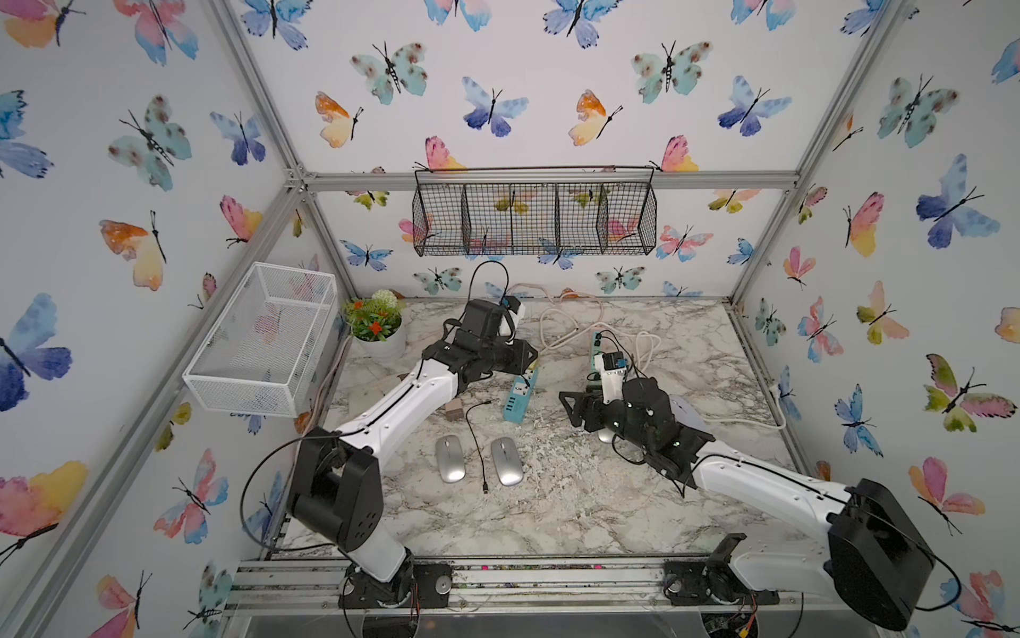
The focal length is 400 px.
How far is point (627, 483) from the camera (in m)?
0.883
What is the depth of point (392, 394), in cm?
53.2
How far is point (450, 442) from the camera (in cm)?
92.3
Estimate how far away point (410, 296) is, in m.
1.271
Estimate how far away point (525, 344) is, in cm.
74.3
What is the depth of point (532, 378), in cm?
102.2
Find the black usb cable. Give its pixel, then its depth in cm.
(486, 488), 87.2 cm
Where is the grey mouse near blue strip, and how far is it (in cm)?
(508, 463), 88.9 cm
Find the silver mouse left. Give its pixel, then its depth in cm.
(449, 450), 90.9 cm
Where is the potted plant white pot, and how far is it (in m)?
(394, 344), 0.996 m
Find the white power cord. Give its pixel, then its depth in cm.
(542, 312), 120.2 cm
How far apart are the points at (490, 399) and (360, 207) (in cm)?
59.3
